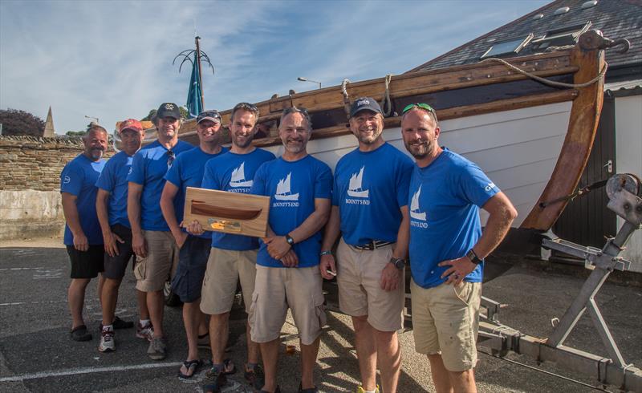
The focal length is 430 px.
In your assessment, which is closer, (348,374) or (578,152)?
(578,152)

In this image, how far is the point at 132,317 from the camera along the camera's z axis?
472 cm

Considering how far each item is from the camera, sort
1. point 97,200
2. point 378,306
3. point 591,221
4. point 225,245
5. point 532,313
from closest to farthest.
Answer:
point 378,306 < point 225,245 < point 97,200 < point 532,313 < point 591,221

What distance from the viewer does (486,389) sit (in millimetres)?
3029

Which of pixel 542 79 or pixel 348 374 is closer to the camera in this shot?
pixel 542 79

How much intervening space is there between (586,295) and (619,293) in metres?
4.21

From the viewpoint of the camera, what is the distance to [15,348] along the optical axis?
12.2ft

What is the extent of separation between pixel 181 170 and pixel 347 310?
1667 millimetres

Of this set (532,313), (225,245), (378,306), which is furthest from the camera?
(532,313)

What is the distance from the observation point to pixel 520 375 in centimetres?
325

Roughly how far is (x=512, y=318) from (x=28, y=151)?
41.7ft

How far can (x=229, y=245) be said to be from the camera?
3004mm

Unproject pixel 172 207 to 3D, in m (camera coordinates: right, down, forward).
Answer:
(-1.14, 0.08, 3.29)

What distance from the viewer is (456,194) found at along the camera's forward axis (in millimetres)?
2105

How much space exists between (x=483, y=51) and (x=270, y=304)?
30.8 feet

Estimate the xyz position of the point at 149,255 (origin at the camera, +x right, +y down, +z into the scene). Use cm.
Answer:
(-141, 48, 353)

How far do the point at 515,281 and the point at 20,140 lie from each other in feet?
42.0

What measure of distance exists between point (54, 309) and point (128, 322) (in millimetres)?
1154

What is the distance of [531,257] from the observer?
7.37 metres

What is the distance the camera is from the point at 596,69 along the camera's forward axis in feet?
8.61

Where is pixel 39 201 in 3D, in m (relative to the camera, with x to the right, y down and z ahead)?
(-7.30, 0.14, 11.16)

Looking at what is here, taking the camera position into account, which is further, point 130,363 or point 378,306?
point 130,363

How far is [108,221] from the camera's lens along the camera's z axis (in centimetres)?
382
